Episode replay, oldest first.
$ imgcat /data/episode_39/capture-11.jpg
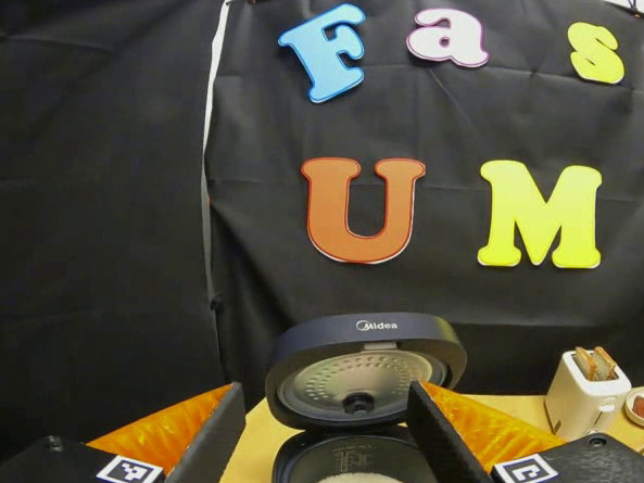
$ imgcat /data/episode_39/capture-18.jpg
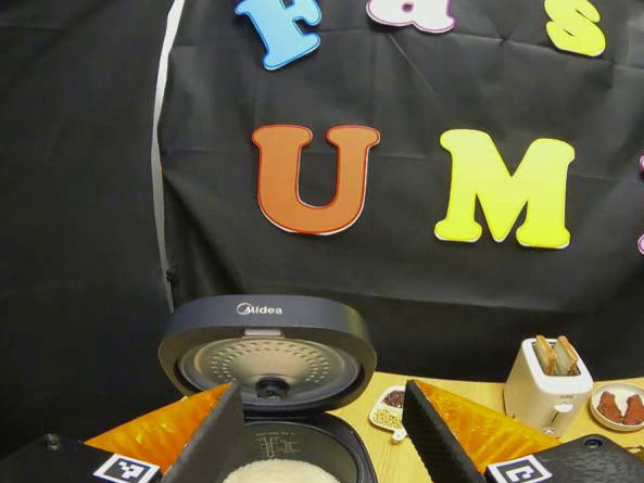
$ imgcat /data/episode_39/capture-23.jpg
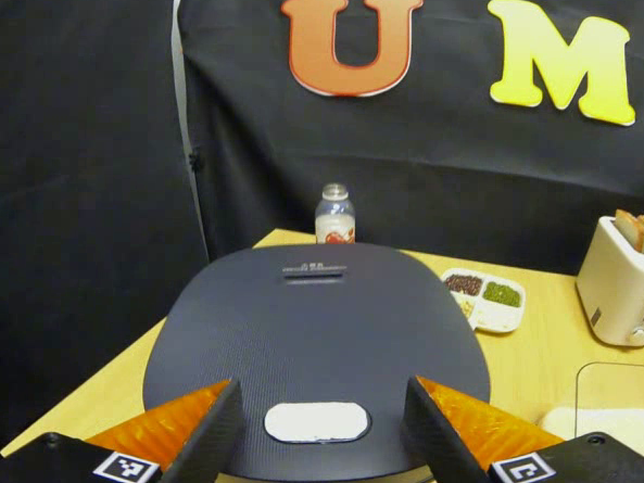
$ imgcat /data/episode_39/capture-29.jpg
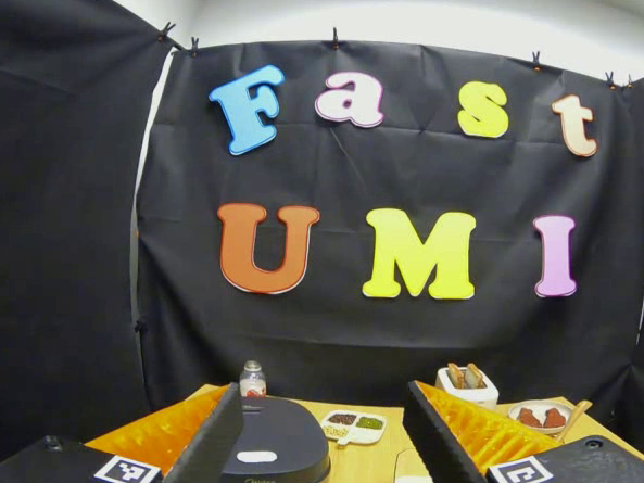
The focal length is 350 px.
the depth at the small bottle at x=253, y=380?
About 70.4 centimeters
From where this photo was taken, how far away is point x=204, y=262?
About 103.5 centimeters
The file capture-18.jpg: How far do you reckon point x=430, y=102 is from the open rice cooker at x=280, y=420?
About 78.3 centimeters
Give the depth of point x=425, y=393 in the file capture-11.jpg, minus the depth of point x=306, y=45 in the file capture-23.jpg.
-53.0 centimeters
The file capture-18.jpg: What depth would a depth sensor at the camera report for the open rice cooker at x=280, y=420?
About 37.7 centimeters
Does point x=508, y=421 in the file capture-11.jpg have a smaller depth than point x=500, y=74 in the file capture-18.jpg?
Yes
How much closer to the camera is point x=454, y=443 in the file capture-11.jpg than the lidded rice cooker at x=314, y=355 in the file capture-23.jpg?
9.5 centimeters
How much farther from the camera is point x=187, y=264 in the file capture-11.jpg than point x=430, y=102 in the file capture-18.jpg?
17.5 centimeters
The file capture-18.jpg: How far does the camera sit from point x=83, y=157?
About 65.9 centimeters
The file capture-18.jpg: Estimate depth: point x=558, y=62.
About 60.0 centimeters
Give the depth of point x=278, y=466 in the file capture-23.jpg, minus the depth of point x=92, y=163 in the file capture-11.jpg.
-51.0 centimeters
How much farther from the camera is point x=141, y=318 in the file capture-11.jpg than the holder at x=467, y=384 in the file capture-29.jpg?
12.0 centimeters
